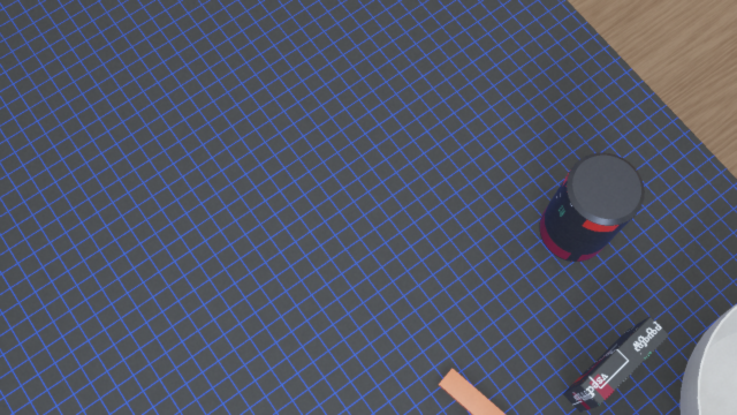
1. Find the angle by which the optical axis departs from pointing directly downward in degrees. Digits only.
19
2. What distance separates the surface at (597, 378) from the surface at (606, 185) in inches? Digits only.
6.4
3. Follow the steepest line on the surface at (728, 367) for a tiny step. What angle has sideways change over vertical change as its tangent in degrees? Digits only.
90
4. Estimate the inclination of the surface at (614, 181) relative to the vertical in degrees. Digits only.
90
